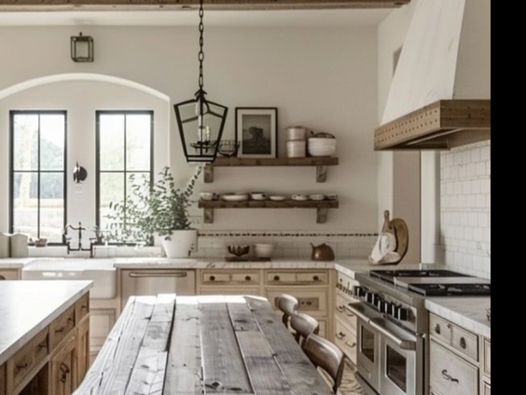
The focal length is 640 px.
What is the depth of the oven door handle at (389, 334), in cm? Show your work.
Edges: (369, 323), (415, 344)
Physical size ≈ 28.8 cm
Apparent size = √((415 - 369)² + (344 - 323)²) = 51 px
Depth = focal length · physical size / apparent size = 640 · 28.8 / 51 = 361.4 cm
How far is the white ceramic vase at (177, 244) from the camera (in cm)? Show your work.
Edges: (161, 244), (196, 244)
Physical size ≈ 32.3 cm
Apparent size = 196 - 161 = 35 px
Depth = focal length · physical size / apparent size = 640 · 32.3 / 35 = 590.6 cm
